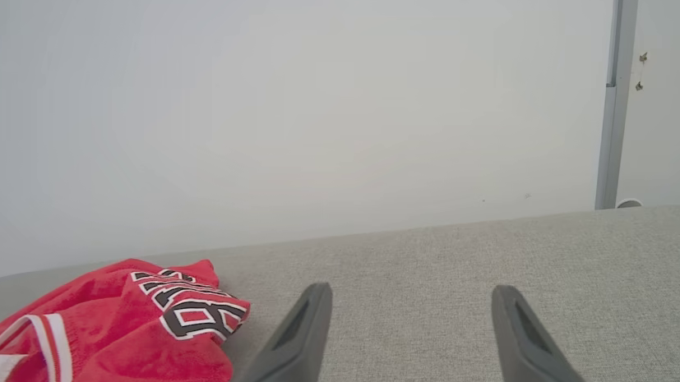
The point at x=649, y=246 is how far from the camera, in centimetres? 32.0 cm
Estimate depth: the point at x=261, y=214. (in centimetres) 63.7 cm
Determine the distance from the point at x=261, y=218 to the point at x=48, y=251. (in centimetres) 35.3 cm
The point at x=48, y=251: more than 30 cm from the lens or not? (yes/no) yes
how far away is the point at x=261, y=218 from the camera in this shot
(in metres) 0.641 m
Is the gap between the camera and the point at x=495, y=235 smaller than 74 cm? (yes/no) yes
